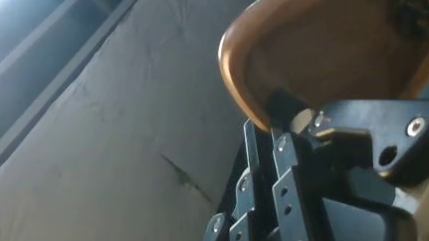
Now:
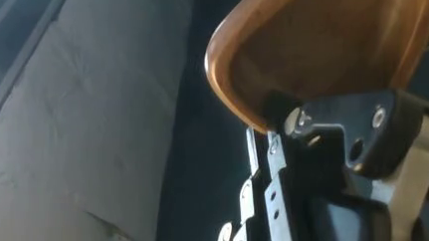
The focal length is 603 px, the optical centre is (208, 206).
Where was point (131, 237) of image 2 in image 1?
[200, 189]
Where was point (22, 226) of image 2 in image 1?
[101, 157]
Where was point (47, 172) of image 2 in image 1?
[134, 111]
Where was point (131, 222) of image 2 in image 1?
[203, 175]
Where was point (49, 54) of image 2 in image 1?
out of view
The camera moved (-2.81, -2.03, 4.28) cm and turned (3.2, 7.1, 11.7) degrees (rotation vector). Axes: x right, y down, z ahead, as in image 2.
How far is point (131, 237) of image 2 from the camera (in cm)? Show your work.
In image 1: (200, 189)
Lens distortion: small
Without the rotation = (200, 189) rotated by (-3.2, -7.1, -11.7) degrees = (125, 232)
Disparity in x = 125 - 131 = -6 px, too small to triangulate
Estimated depth ≈ 247.2 cm
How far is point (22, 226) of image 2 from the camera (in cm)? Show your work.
In image 1: (101, 157)
Lens distortion: small
Without the rotation = (101, 157) rotated by (-3.2, -7.1, -11.7) degrees = (18, 221)
Disparity in y = 221 - 226 = -5 px, too small to triangulate
Estimated depth ≈ 209.4 cm
